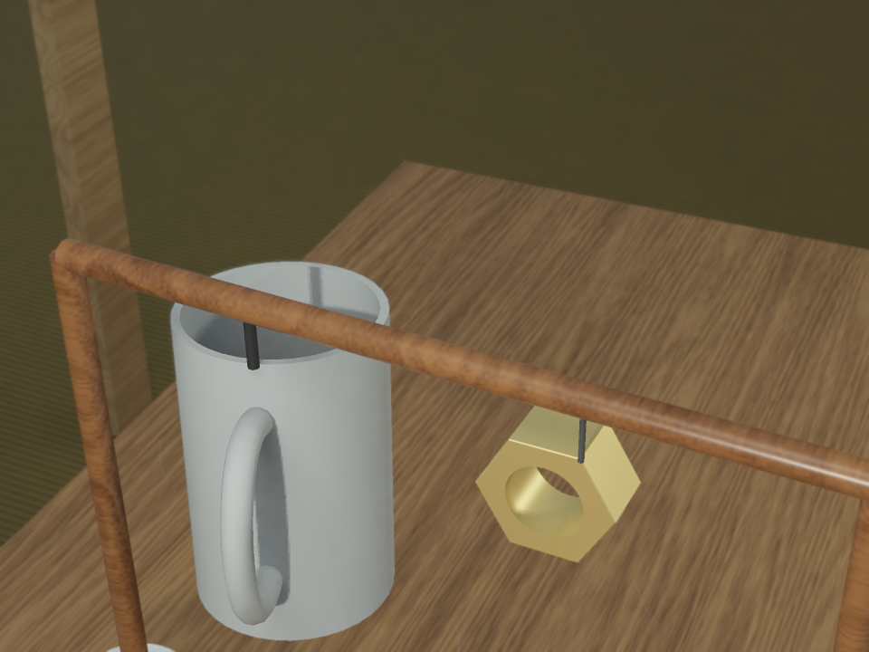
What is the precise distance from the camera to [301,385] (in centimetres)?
46.4

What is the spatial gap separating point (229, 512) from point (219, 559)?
64 millimetres

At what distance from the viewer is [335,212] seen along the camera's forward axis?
270.3 cm

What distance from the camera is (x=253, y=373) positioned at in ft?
1.513

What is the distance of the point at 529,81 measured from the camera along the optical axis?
319.2 cm

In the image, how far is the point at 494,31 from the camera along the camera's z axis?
3.437 m

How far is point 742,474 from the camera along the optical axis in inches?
41.93

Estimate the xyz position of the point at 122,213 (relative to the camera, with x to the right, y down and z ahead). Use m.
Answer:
(-0.425, -0.154, 2.017)

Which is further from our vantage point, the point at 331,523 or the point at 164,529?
the point at 164,529

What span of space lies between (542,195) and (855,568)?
41.92 inches

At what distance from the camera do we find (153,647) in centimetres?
76.8

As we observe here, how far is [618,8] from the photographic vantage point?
3.547 meters

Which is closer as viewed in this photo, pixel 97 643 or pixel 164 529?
pixel 97 643

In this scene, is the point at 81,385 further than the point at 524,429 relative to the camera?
Yes

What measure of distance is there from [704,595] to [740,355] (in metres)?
0.287

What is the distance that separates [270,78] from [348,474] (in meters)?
2.818

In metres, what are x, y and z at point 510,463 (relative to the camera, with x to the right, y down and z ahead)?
(0.022, 0.040, 0.428)
